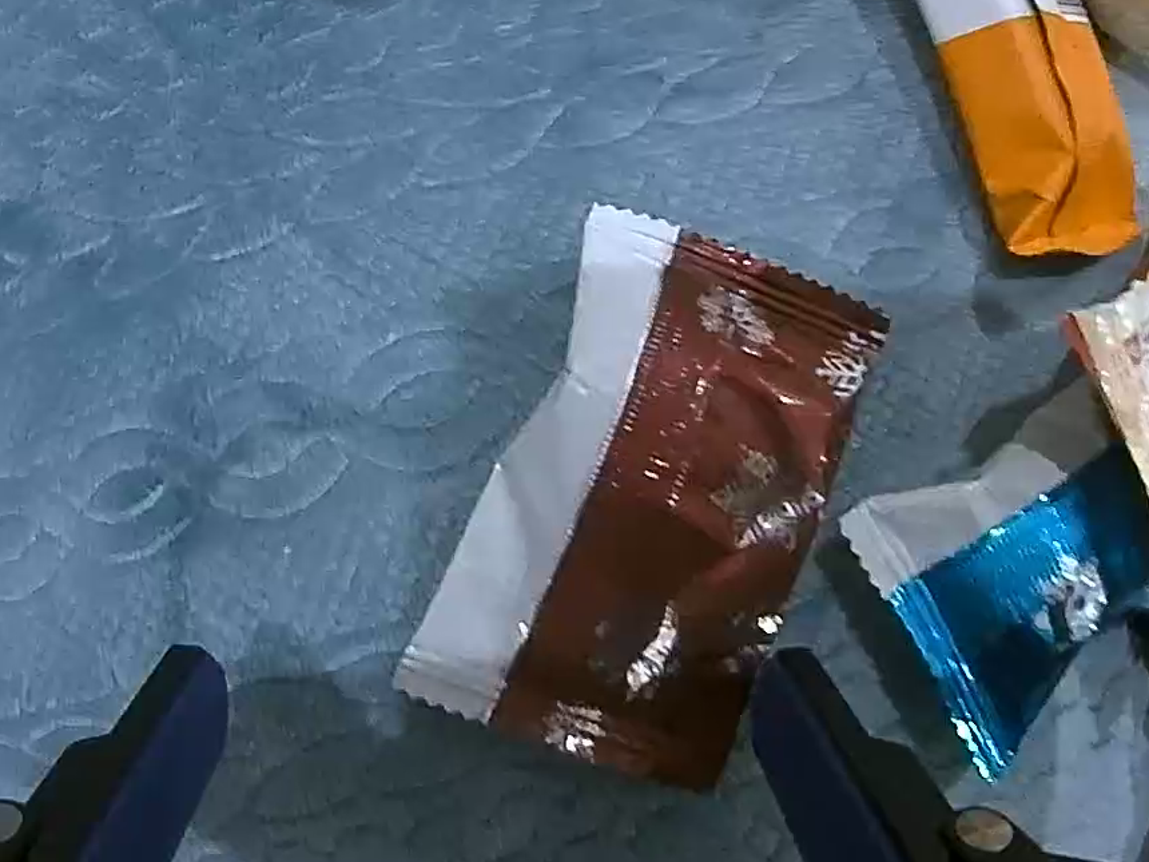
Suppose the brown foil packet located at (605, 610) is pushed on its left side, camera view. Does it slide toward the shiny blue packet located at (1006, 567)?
Yes
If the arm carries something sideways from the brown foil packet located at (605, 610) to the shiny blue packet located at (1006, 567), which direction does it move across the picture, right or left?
Right
